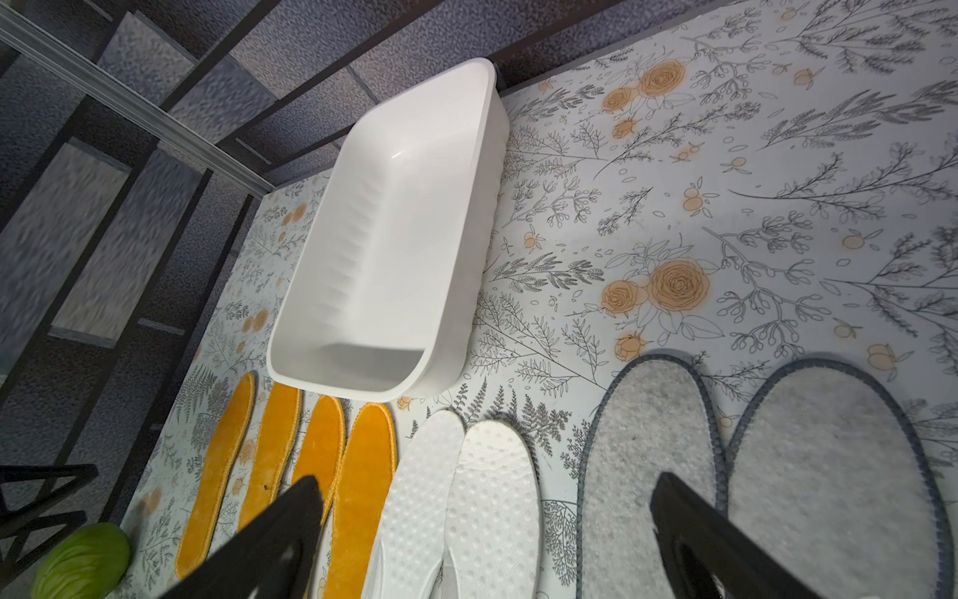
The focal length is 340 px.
the orange insole near (367,468) horizontal side vs hand: left
axial distance tip to the orange insole near (367,468) (centimeters): 16.1
